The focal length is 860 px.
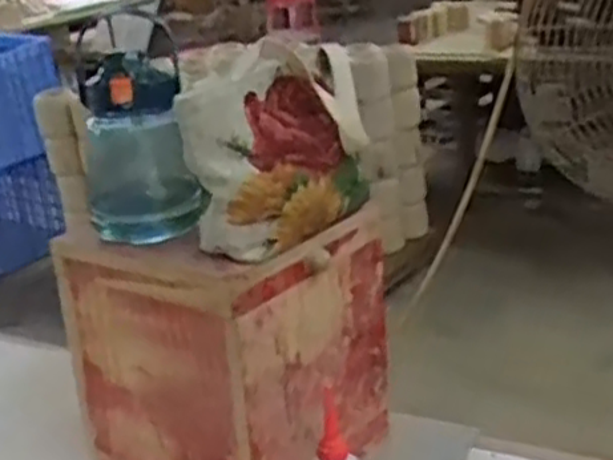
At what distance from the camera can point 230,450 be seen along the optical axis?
2.714 feet

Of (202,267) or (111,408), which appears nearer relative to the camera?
(202,267)

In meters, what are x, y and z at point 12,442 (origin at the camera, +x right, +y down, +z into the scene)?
(-0.358, 0.258, 1.037)

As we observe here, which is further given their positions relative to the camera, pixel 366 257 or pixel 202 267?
pixel 366 257

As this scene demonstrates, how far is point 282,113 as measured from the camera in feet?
2.612

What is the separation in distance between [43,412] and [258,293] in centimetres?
57.8

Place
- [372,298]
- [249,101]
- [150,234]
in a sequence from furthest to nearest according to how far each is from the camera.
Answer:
[372,298] > [150,234] > [249,101]

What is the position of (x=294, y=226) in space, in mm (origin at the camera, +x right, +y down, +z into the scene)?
(-11, -3, 805)

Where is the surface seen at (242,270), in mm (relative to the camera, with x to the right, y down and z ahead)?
(-57, 36, 774)

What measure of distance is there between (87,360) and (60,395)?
1.167ft

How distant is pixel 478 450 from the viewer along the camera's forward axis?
3.343ft

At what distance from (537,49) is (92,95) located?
861 mm

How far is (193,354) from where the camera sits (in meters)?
0.813

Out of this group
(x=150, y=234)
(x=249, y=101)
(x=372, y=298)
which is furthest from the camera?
(x=372, y=298)

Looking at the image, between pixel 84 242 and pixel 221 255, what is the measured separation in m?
0.162

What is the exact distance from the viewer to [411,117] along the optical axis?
2864mm

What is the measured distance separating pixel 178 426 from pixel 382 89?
2.023m

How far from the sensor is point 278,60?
0.788 meters

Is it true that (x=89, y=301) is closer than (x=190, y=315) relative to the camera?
No

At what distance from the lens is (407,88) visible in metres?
2.721

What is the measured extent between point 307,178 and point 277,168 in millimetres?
44

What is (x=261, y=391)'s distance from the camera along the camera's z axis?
2.634ft

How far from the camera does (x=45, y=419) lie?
1.212 metres
